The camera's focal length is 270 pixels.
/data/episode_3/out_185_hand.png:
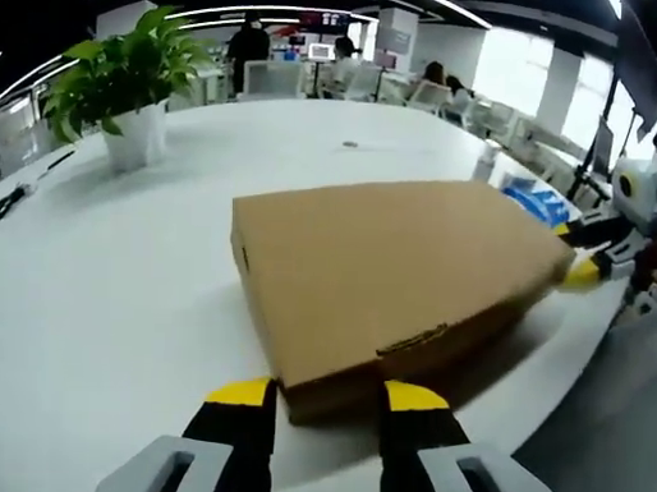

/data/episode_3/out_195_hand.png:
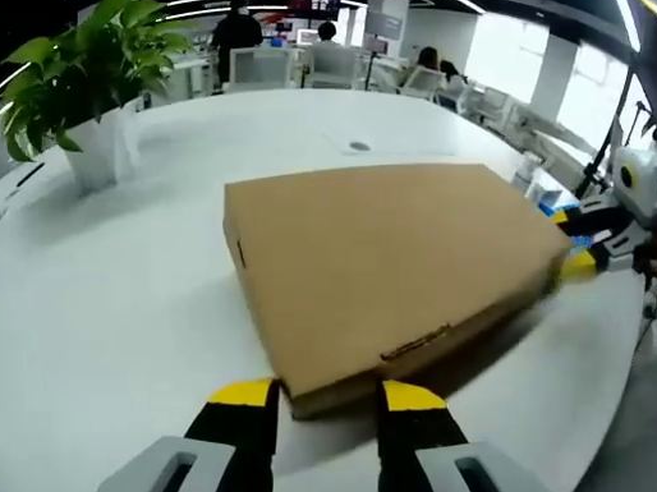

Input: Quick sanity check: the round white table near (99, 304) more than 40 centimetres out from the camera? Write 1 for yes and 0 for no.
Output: 0
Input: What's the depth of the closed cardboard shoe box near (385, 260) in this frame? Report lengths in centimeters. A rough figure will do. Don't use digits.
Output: Fourteen centimetres.
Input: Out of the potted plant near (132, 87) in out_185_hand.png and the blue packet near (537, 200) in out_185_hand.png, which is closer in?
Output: The potted plant.
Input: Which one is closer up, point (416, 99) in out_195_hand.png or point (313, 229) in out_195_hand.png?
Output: Point (313, 229) in out_195_hand.png.
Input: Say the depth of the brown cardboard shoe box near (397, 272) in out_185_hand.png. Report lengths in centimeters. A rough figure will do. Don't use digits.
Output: Fourteen centimetres.
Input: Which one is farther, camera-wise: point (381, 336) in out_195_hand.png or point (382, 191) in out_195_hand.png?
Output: Point (382, 191) in out_195_hand.png.
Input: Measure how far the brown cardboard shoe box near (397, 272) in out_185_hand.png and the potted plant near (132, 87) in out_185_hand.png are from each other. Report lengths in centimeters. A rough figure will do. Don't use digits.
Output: Fifty-two centimetres.
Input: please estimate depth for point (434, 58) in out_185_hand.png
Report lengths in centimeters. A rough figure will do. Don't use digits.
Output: Four hundred forty-nine centimetres.
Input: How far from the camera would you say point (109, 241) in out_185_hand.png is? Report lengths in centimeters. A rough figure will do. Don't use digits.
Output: Twenty-seven centimetres.
